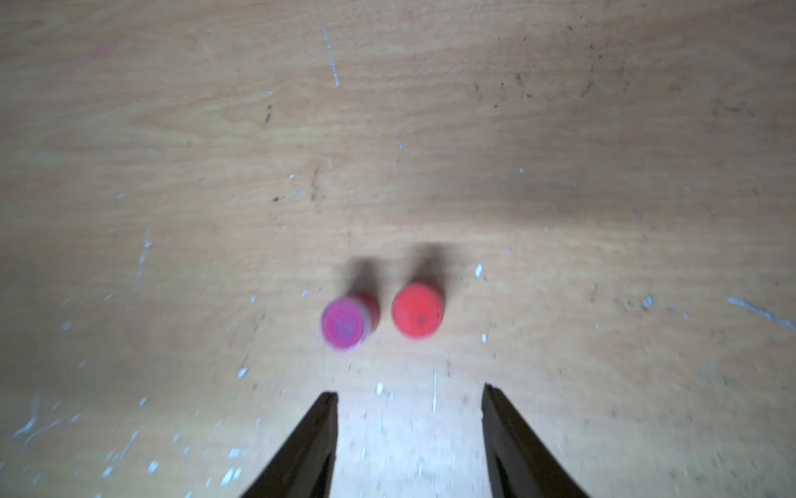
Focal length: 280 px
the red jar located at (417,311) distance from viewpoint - 17.2 centimetres
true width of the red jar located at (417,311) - 3.2 centimetres
